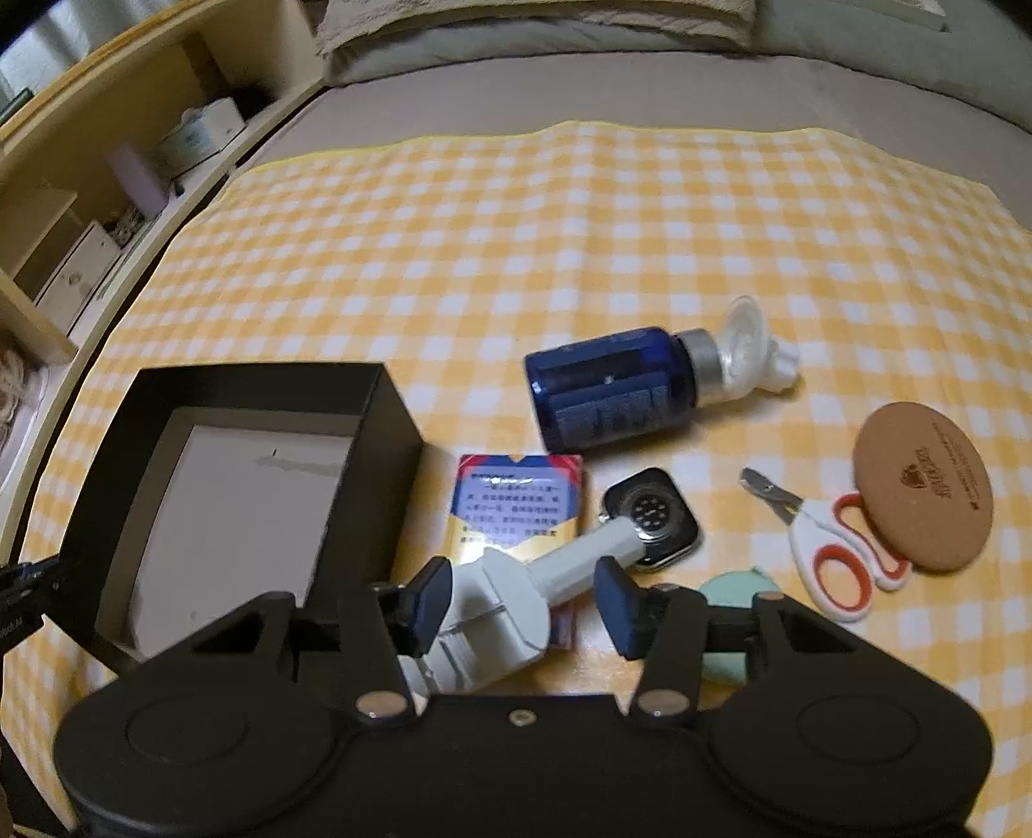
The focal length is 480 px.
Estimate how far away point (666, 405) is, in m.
0.212
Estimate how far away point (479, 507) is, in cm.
21.9
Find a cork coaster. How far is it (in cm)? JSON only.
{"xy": [922, 483], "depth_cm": 17.8}
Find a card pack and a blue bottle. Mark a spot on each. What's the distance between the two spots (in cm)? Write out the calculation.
Card pack: at (516, 496), depth ≈ 21.9 cm
Blue bottle: at (613, 387), depth ≈ 20.9 cm
Difference across the image ≈ 6.5 cm
Depth difference = 21.9 - 20.9 = 1.0 cm
Straight-line distance = √(difference across the image² + depth difference²) = √(6.5² + 1.0²) = 6.6 cm
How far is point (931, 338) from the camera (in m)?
0.224
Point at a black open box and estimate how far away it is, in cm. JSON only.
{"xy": [380, 399], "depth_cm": 21.0}
